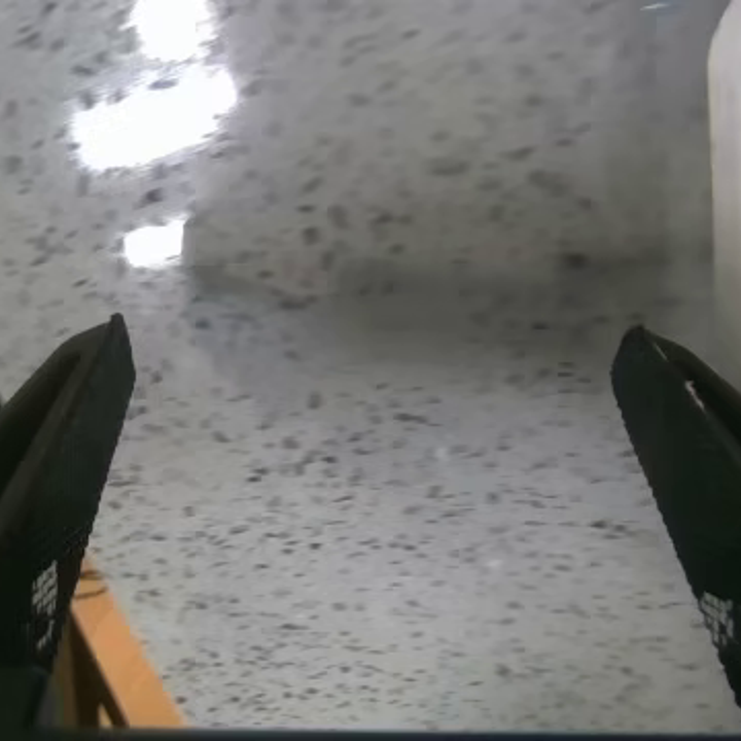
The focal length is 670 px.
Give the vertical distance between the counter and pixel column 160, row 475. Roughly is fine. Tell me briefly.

Relative to the counter, the height of pixel column 160, row 475 is 0 cm.

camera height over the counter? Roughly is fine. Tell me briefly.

The lens's height over the counter is 13 cm.

